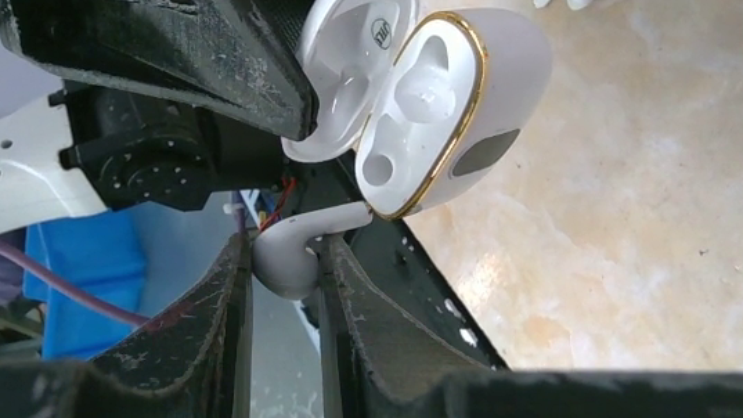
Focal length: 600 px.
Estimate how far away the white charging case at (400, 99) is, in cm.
13.0
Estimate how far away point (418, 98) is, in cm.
12.8
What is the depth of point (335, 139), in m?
0.145
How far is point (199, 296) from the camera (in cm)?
9.9
